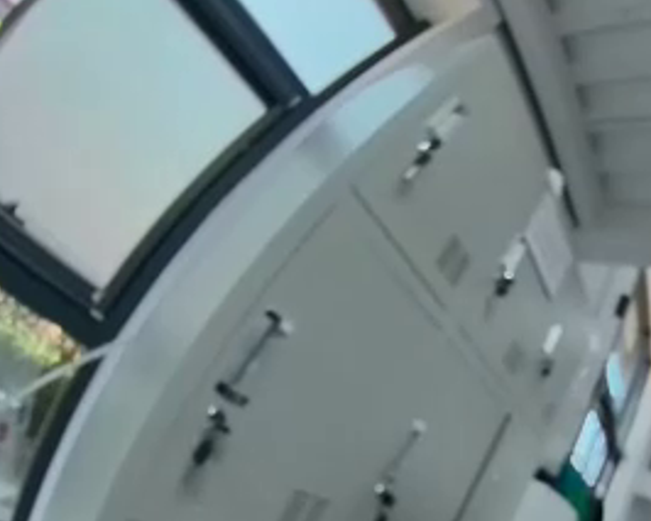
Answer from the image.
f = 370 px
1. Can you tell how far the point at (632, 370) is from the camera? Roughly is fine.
396 cm
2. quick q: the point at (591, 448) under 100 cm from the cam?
No
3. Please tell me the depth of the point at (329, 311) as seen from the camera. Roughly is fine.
46 cm
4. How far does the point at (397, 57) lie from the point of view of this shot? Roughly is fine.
127 cm
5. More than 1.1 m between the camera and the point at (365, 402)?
No
